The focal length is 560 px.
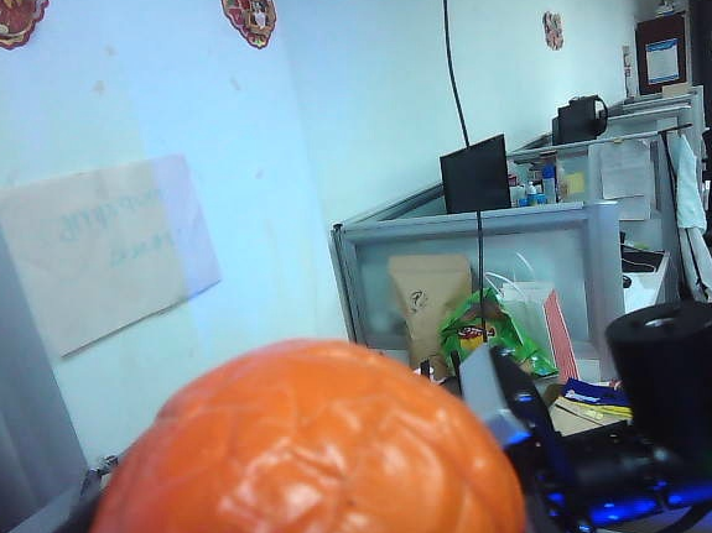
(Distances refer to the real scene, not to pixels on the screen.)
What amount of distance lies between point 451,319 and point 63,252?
669 mm

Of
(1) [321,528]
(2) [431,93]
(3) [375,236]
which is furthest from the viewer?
(2) [431,93]

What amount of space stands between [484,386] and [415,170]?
5.122 feet

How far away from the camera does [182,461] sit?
0.256 ft

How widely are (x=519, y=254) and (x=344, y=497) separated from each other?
1132 millimetres

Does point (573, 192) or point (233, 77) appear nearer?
point (233, 77)

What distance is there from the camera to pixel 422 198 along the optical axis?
1.643 metres

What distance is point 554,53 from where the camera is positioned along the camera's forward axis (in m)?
3.253

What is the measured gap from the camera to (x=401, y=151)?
68.86 inches

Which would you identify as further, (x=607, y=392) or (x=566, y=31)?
(x=566, y=31)

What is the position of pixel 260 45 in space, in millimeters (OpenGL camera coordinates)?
(-173, 402, -1037)

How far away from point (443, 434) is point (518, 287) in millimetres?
1034

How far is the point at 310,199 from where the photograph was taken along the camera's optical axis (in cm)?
113.6

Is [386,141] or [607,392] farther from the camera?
[386,141]

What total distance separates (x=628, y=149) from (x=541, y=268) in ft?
3.873

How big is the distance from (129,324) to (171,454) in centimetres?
76.9

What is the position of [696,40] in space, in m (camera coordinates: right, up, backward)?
(2.951, 1.964, -4.872)

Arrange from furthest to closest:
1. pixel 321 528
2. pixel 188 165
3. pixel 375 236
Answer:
pixel 375 236 → pixel 188 165 → pixel 321 528

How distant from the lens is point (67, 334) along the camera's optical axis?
2.352ft

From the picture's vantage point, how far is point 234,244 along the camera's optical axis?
962 mm

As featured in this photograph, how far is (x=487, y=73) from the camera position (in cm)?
237.8

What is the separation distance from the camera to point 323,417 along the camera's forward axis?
8.2 cm

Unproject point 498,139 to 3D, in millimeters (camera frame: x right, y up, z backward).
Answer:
(486, 435, -1920)
